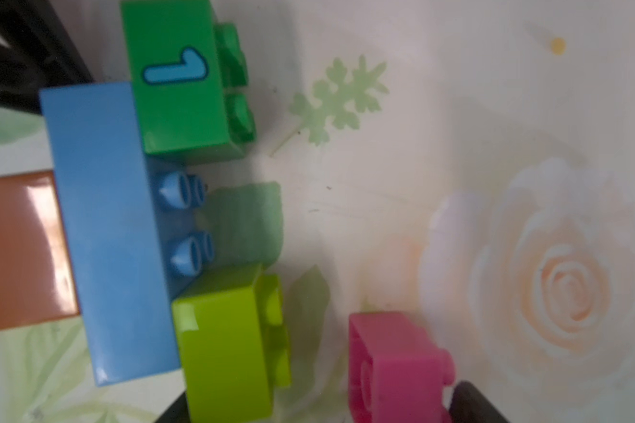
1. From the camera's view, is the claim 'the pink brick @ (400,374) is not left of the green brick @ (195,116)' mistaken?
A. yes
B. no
B.
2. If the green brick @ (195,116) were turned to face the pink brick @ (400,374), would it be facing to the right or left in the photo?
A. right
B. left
A.
